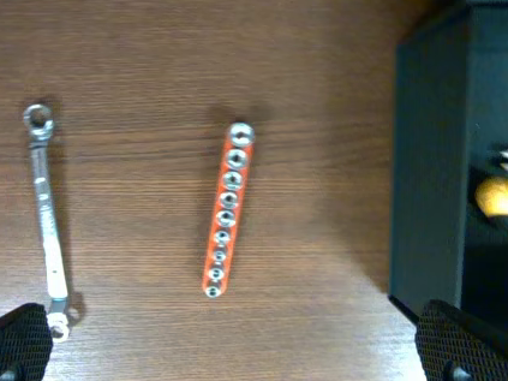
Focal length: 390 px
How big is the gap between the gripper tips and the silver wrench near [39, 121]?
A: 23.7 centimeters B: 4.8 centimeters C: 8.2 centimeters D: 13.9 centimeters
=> A: 23.7 centimeters
